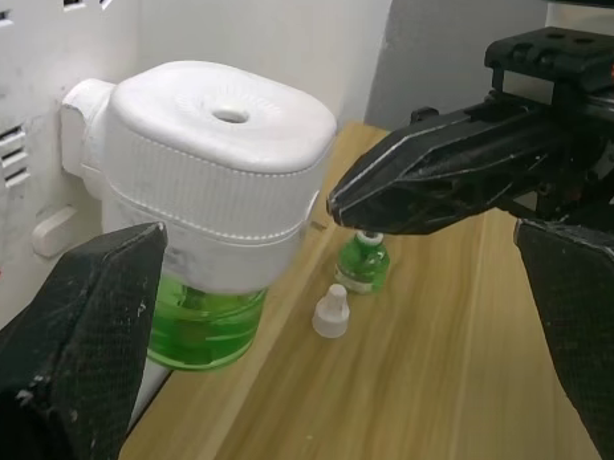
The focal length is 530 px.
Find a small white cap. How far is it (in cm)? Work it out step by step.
Pixel: (332, 309)
Opposite edges: (328, 337), (335, 285)
Apparent span = √((335 - 328)² + (337 - 285)²) = 52 px
Physical span ≈ 3.9 cm
Distance = focal length × physical span / apparent span = 530 × 3.9 / 52 = 39.8 cm
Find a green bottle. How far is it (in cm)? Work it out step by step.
Pixel: (364, 259)
Opposite edges: (338, 258), (387, 266)
Apparent span = √((387 - 338)² + (266 - 258)²) = 50 px
Physical span ≈ 4.1 cm
Distance = focal length × physical span / apparent span = 530 × 4.1 / 50 = 43.5 cm
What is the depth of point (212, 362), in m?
0.183
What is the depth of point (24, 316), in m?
0.067
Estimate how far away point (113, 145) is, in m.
0.134
